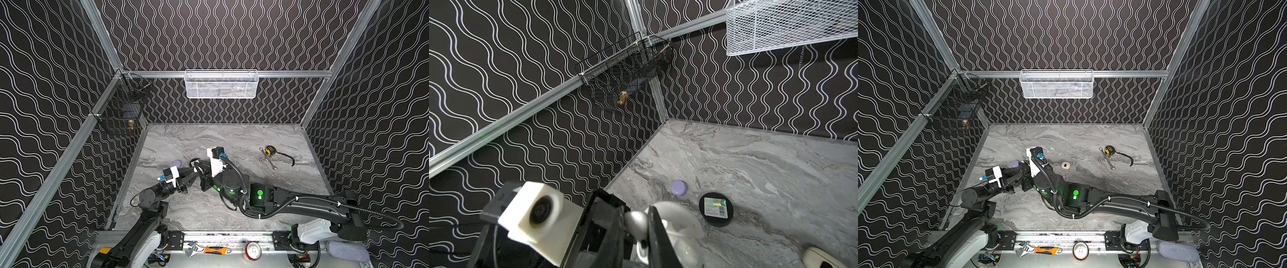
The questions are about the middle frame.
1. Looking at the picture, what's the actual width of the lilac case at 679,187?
~2.2 inches
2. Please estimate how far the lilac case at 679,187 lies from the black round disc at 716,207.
~4.6 inches
